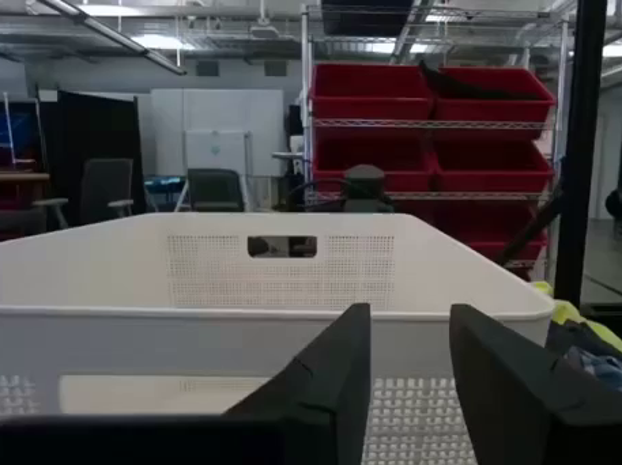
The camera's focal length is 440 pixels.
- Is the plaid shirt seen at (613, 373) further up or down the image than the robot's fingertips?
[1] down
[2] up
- [1] down
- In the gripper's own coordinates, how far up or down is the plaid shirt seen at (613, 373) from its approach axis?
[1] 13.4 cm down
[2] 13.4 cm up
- [1] 13.4 cm down
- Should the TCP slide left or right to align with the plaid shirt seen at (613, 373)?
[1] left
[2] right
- [2] right
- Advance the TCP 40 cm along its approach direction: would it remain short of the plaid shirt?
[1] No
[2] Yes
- [1] No
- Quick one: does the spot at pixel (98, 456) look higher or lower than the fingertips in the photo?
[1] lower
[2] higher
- [1] lower
